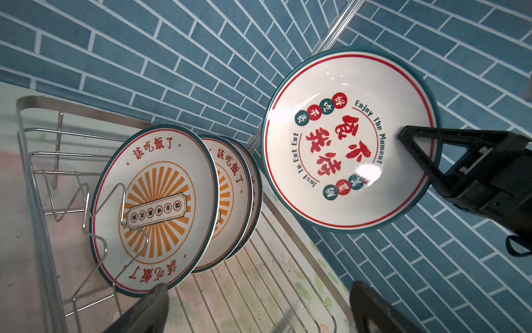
**depth of the white red-character plate seen at (x=346, y=177)
Reply in plain English.**
Seen from the camera, the white red-character plate seen at (x=346, y=177) lies at a depth of 0.234 metres.

**The white red-character plate seen at (x=346, y=177), relative to the gripper: left side or right side? Reply in plain English.**
To reach the white red-character plate seen at (x=346, y=177), the hand has to go right.

